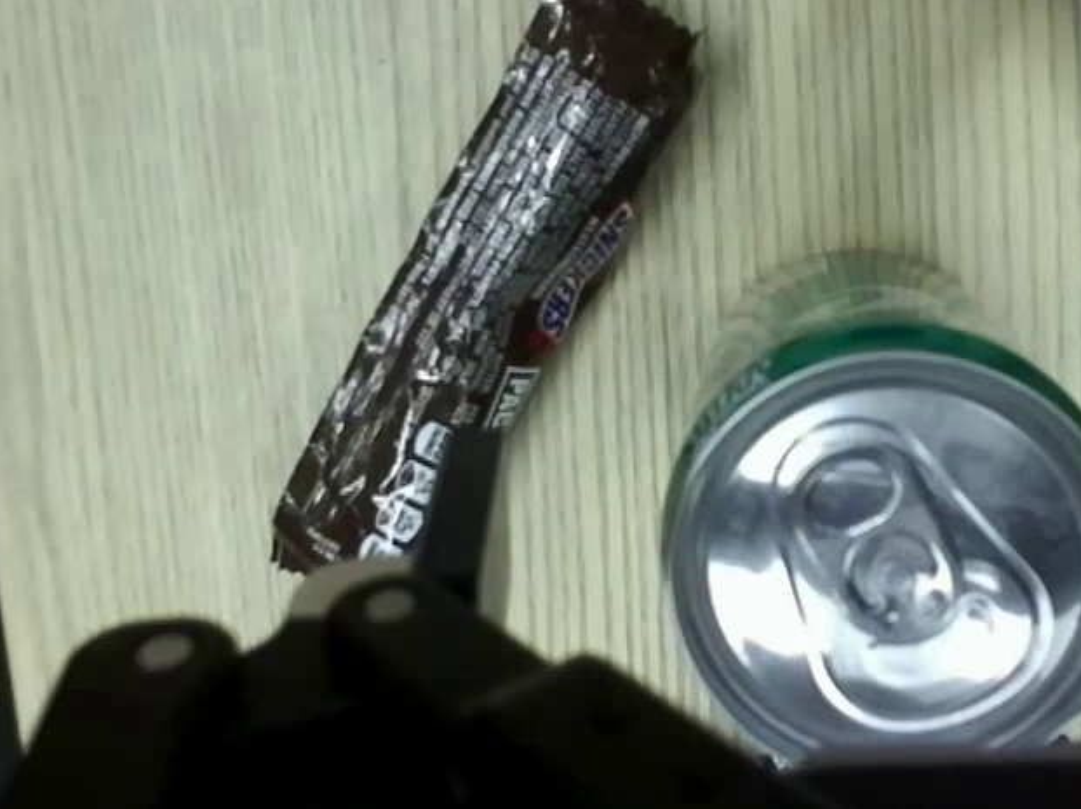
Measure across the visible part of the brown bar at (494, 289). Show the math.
Real size: about 3.4 cm
Edges: (412, 245), (568, 329)
Size in pixels = sqrt((568 - 412)^2 + (329 - 245)^2) = 177 px
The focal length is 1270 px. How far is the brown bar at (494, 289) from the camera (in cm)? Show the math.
Distance from the camera = focal length * real size / size in pixels = 1270 * 3.4 / 177 = 24.4 cm
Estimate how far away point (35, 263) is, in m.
0.264
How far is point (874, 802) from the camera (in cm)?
8.9
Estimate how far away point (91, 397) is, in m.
0.268
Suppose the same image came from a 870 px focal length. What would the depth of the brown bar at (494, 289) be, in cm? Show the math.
Distance from the camera = focal length * real size / size in pixels = 870 * 3.4 / 177 = 16.7 cm
